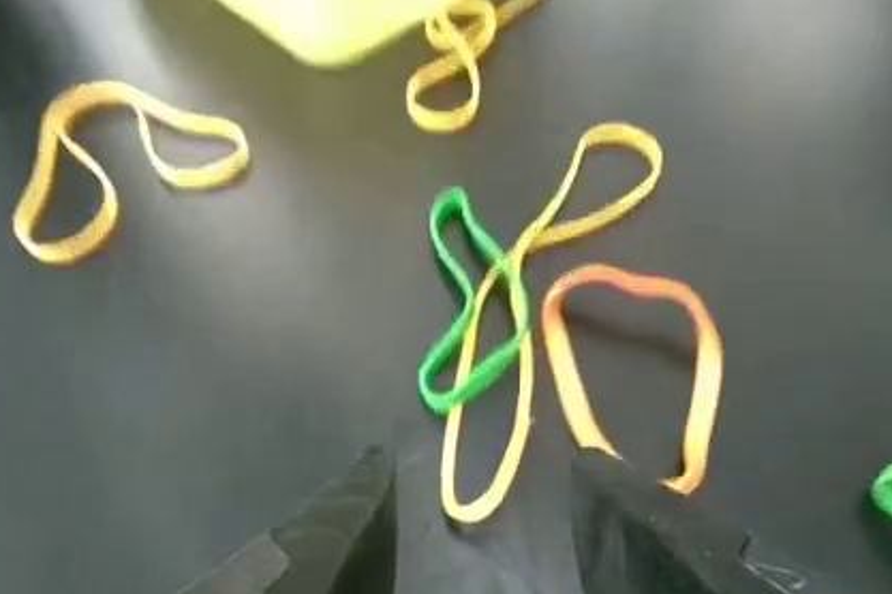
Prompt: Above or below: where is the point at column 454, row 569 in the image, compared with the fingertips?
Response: Below.

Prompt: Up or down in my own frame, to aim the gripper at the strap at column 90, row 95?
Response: up

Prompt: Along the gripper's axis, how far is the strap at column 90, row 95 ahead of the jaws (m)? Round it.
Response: 0.18

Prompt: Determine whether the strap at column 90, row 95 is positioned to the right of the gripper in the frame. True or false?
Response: False.

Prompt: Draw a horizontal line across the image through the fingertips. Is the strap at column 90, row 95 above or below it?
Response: Above.

